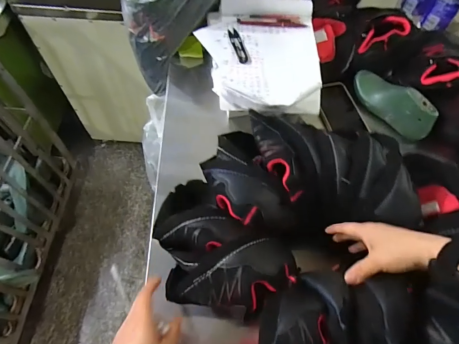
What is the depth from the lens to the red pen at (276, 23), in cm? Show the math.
Opposite edges: (237, 21), (305, 24)
Actual size across the line of sight ≈ 14.5 cm
Size in pixels = √((305 - 237)² + (24 - 21)²) = 68 px
Focal length ≈ 330 px
Depth = focal length · actual size / size in pixels = 330 · 14.5 / 68 = 70.4 cm
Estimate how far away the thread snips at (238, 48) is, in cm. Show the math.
Opposite edges: (229, 29), (244, 64)
Actual size across the line of sight ≈ 7.7 cm
Size in pixels = √((244 - 229)² + (64 - 29)²) = 38 px
Depth = focal length · actual size / size in pixels = 330 · 7.7 / 38 = 66.9 cm
